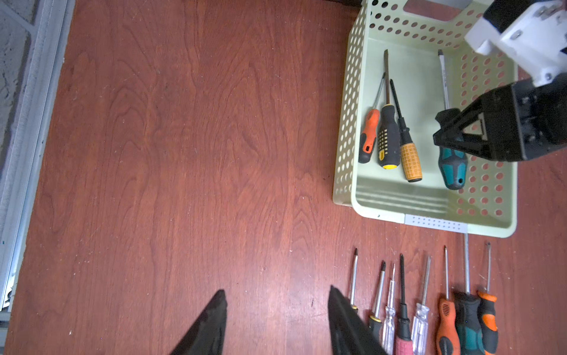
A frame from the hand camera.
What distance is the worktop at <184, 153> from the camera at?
293 mm
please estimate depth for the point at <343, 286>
294 mm
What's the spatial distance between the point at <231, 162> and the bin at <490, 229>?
340 mm
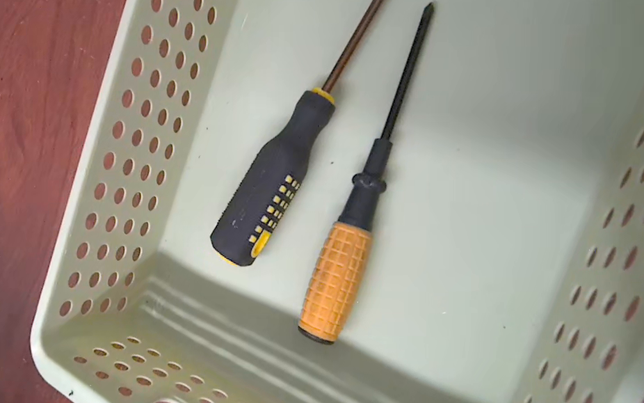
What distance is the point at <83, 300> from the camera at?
225 mm
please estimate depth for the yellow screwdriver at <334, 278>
235 mm
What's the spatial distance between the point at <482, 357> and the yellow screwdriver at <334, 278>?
72 mm
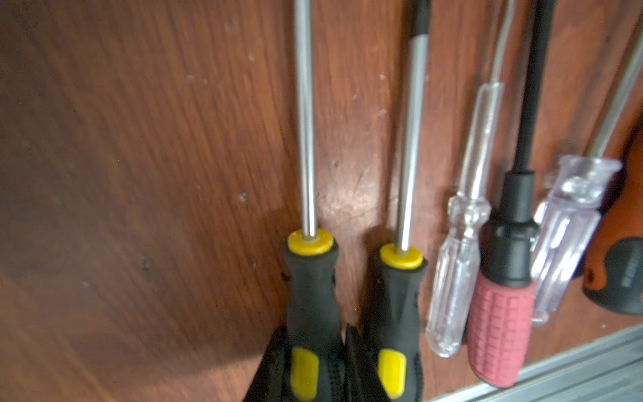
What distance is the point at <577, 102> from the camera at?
83 mm
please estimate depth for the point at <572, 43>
75 mm
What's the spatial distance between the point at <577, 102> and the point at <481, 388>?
163 mm
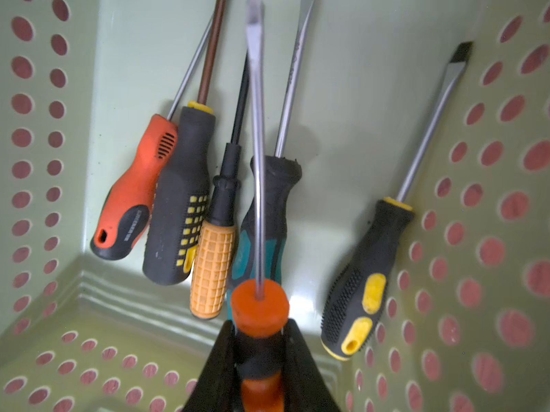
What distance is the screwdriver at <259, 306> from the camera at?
77 mm
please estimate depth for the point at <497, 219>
79 mm
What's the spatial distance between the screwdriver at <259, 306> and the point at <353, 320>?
68 mm
